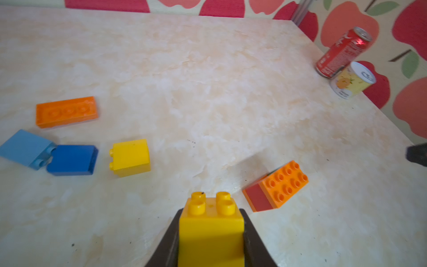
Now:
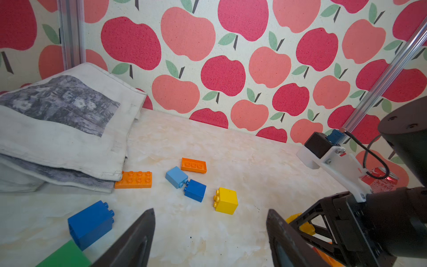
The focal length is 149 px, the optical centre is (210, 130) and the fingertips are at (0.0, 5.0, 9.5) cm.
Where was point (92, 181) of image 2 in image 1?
out of view
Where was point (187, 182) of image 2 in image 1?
[52, 154]
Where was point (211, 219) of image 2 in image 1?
[113, 195]
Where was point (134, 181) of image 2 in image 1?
out of view
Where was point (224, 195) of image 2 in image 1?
[121, 156]
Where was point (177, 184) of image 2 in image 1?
[29, 164]
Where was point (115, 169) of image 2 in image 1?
out of view
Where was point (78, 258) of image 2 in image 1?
out of view
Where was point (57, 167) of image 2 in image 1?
out of view
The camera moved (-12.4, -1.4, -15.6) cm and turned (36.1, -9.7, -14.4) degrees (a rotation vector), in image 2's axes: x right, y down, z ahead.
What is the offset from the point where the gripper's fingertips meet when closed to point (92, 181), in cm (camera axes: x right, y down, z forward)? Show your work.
Same point in image 1: out of view, so can't triangulate
Depth ≈ 25.0 cm
Right of the camera ≈ -19.7 cm
Down from the camera ≈ 8.0 cm
Offset = (right, down, depth) − fingertips = (-19.7, 8.0, 25.0) − (0.0, 5.0, 9.5) = (-19.7, 3.0, 15.5) cm
Between the fingers? no
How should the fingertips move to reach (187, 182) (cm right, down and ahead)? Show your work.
Same point in image 1: (52, 154)
Lens distortion: small
Corrected for the turn = (52, 154) rotated by (-36.1, 9.7, 14.4) degrees = (57, 214)
Shift in x = 57 − 187 = -130 px
Pixels from centre = 57 − 210 = -153 px
Depth = (focal length × move right − pixels from centre × move ahead) / shift = (149 × (-12.4) − (-153) × (-15.6)) / (-130) = (-1847.6 − 2386.8) / (-130) = -4234.4 / (-130) = 32.6 cm
Right of the camera ≈ -5.0 cm
Down from the camera ≈ 10.6 cm
Offset = (right, down, depth) − fingertips = (-5.0, 10.6, 32.6) − (0.0, 5.0, 9.5) = (-5.0, 5.6, 23.1) cm
Between the fingers? no
